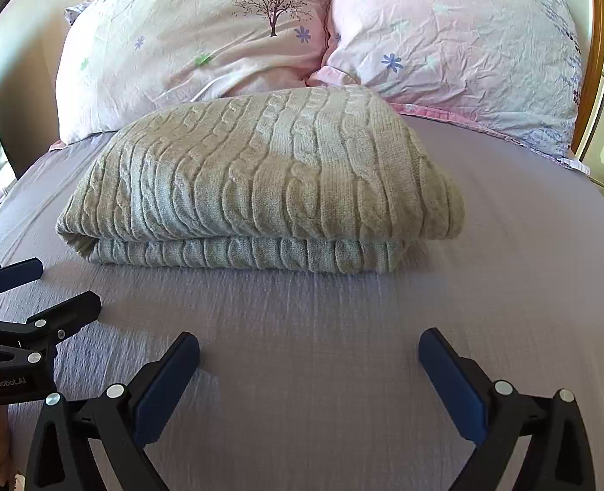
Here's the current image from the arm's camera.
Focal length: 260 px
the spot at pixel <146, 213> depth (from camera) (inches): 4.7
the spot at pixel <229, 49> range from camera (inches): 10.0
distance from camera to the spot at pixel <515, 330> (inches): 4.6
